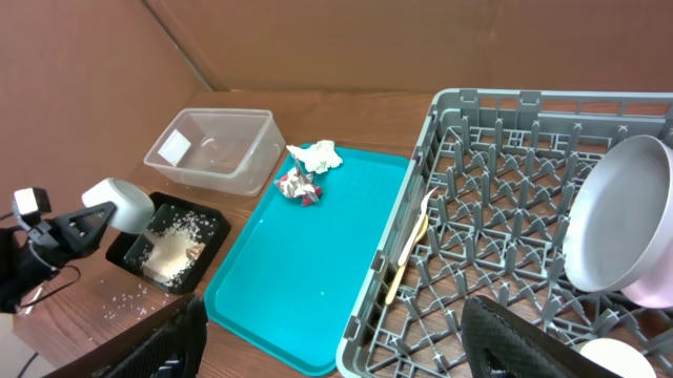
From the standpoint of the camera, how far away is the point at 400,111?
76.0 cm

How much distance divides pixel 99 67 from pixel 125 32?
127mm

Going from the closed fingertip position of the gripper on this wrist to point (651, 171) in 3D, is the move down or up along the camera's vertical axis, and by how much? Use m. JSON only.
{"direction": "up", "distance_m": 0.051}

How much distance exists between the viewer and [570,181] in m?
0.502

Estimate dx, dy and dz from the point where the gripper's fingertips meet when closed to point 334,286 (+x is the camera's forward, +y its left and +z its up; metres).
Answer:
(0.480, -0.003, -0.131)

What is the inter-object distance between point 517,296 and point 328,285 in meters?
0.285

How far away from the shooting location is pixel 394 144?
712 millimetres

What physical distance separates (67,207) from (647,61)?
126.7 cm

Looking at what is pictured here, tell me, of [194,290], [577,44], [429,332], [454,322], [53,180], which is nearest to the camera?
[454,322]

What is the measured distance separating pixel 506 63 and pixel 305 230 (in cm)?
49.2

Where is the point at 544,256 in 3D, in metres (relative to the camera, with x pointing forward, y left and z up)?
(0.472, -0.293, -0.097)

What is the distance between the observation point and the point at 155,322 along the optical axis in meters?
0.073

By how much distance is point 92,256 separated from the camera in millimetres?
845

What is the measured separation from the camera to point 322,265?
60.6cm

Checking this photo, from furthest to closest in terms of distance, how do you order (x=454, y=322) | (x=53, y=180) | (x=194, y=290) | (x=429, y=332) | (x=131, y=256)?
(x=53, y=180) → (x=131, y=256) → (x=194, y=290) → (x=429, y=332) → (x=454, y=322)

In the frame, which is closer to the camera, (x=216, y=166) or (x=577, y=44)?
(x=577, y=44)

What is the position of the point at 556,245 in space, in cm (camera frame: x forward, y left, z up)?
(46.7, -30.7, -7.9)

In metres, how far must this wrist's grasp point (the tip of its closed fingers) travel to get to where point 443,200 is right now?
0.429

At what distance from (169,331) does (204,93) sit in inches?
45.71

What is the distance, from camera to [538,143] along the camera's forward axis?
1.929 ft

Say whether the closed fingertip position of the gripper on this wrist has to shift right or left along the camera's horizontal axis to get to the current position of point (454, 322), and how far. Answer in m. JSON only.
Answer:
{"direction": "right", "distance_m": 0.153}

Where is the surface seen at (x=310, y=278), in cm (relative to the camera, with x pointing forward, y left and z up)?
(59.8, 4.0, -16.0)

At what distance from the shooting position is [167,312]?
0.258 ft

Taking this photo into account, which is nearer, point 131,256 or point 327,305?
point 327,305

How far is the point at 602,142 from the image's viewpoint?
1.777ft

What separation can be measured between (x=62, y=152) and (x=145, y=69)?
32.4 centimetres
